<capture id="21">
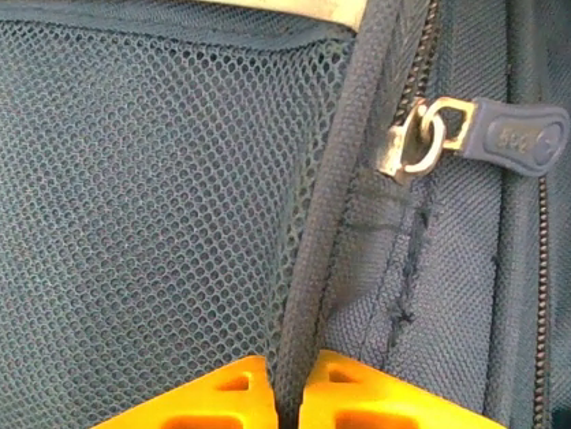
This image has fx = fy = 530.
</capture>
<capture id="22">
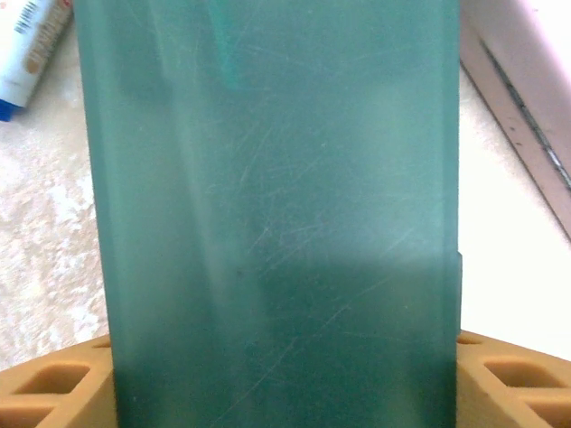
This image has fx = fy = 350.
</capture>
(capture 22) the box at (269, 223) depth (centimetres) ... 6.1
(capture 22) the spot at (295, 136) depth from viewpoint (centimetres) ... 6.0
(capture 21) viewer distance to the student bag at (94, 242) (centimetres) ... 10.1
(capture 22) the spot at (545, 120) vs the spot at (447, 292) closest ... spot at (447, 292)
